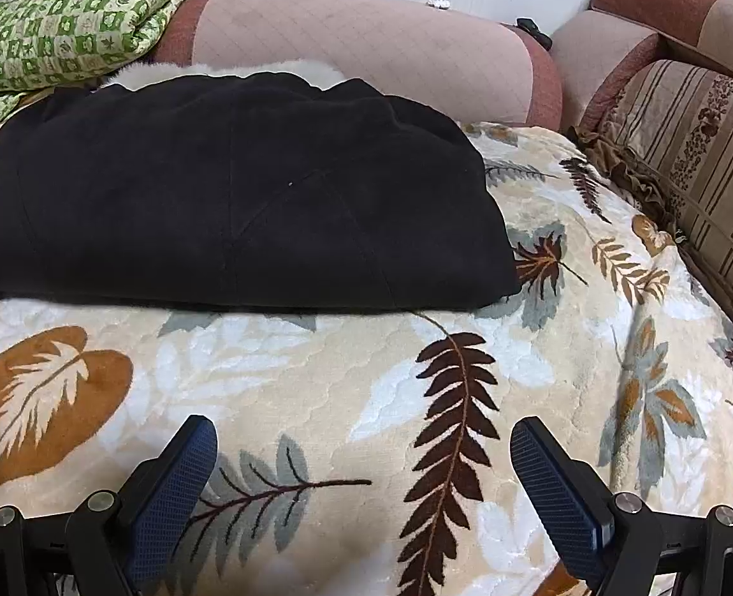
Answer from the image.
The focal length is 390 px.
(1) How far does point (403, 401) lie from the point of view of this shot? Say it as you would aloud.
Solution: Nine inches
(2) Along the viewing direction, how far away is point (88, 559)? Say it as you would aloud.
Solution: Two inches
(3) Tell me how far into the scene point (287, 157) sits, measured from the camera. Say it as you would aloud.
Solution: Nine inches
